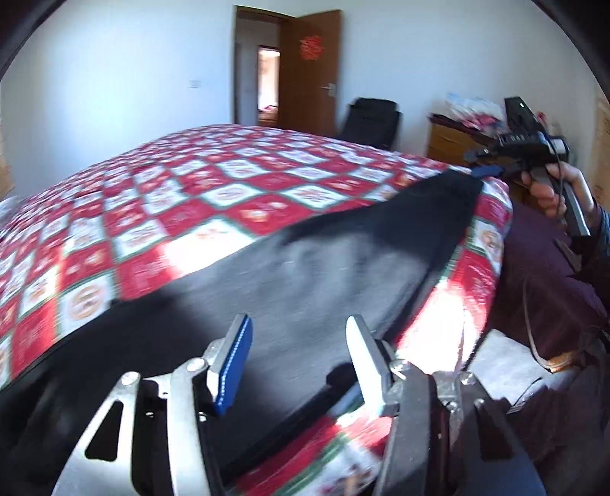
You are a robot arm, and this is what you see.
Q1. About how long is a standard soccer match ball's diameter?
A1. About 22 centimetres

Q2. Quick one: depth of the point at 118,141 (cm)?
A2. 145.9

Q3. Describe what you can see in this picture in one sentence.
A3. A pair of dark trousers is spread out on a bed with a red and white checked cover, with my gripper's jaws in front, a hand holding another gripper on the right, and an open brown door in the background.

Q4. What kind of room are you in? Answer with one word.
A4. Bedroom

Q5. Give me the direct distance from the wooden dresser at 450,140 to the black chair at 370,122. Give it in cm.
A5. 101.7

